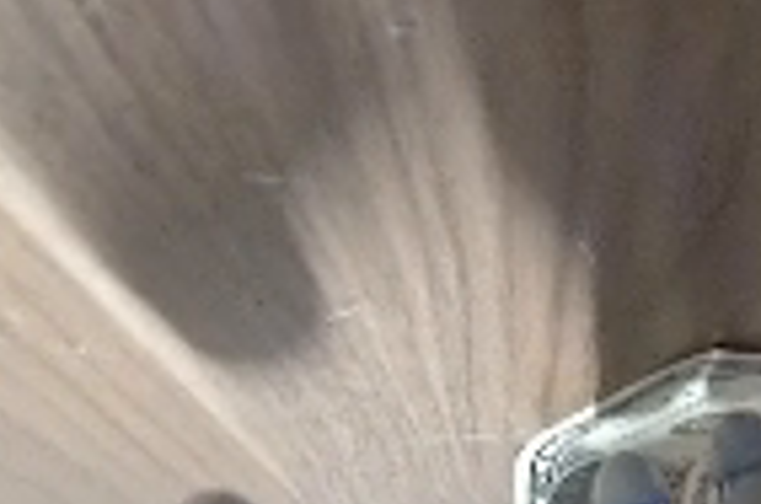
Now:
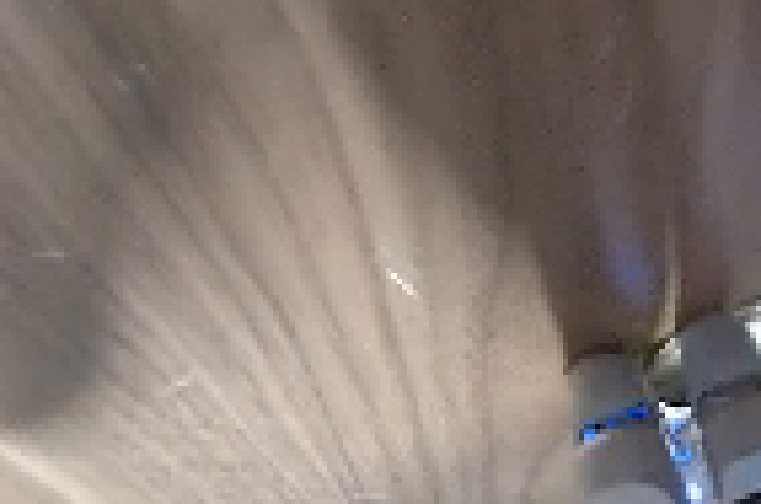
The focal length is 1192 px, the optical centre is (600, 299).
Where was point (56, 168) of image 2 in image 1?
[298, 99]
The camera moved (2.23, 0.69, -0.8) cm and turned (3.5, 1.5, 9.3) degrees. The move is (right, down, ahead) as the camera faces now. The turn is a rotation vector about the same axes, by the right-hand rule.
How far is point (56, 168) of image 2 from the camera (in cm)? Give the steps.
Match in image 1: (298, 99)
Lens distortion: small, but non-square pixels can throw off triangulation
Depth by eye ≈ 12.5 cm
